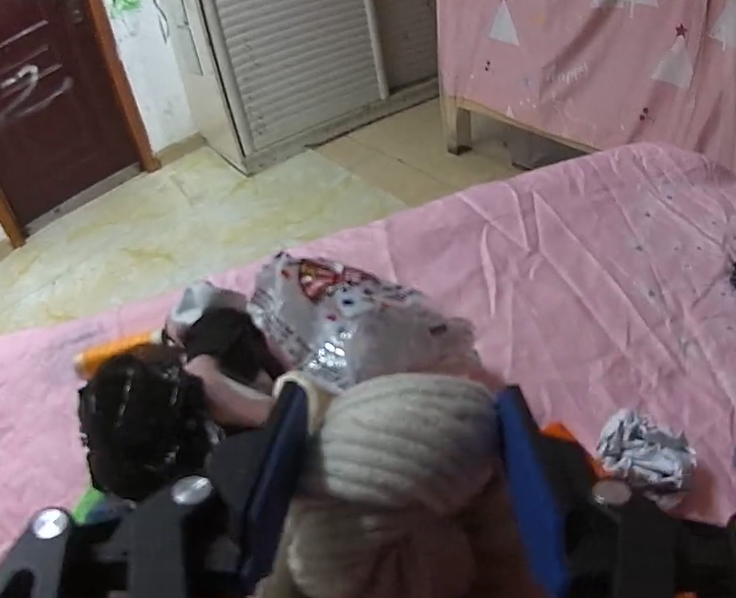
When you look at this picture and think about how far things are from the camera, which would you say is nearer, the pink bed at (594, 257) or the silver bag at (344, 321)? Format: JSON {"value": "silver bag"}
Work out how far the spot at (681, 345) is from the pink bed at (594, 257). Use centimetres. Format: JSON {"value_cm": 7.4}
If you measured straight from the silver bag at (344, 321) to the spot at (542, 82) with a ruler, what would you get, in centimetres? Format: JSON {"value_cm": 151.0}
Please tell me the depth of the spot at (681, 345) as seen from the camera. Use centimetres. Format: JSON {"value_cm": 20.1}
How far back from the lens is the spot at (733, 25), in centimetres? Format: JSON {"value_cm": 83.6}
